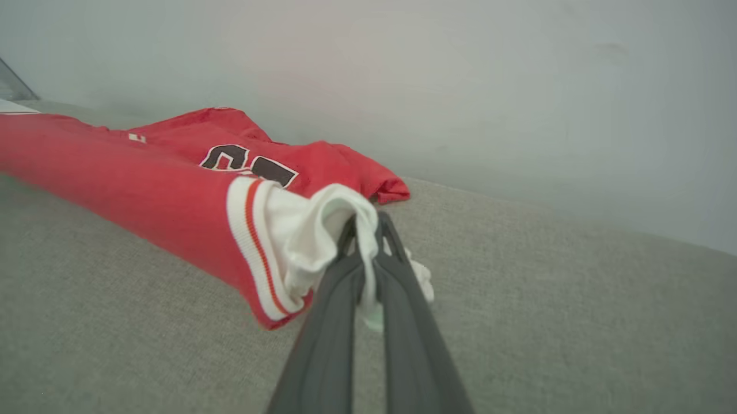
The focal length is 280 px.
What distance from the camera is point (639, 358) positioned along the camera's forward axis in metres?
0.154

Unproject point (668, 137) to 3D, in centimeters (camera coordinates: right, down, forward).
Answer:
(34.1, -7.5, 30.2)

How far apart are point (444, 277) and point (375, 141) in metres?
0.286

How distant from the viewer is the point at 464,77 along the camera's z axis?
325mm

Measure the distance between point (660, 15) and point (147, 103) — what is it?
73.5 centimetres

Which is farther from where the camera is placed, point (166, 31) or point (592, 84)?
point (166, 31)

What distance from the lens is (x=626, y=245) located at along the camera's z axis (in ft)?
0.694

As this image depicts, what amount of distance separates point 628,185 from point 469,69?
0.268m

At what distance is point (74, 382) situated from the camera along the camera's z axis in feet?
0.469

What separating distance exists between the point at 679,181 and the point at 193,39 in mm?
673

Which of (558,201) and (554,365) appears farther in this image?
(558,201)

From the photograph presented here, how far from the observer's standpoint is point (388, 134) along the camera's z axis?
41.5 centimetres

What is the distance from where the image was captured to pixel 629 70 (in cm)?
27.0

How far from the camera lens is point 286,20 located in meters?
0.334

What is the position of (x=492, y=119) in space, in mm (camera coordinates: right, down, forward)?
(157, -106, 352)

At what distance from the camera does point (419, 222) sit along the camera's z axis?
0.731 feet

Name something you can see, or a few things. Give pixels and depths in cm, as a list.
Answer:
- plain pale wall (460, 86): 33.3 cm

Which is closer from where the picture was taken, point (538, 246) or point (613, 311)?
point (613, 311)
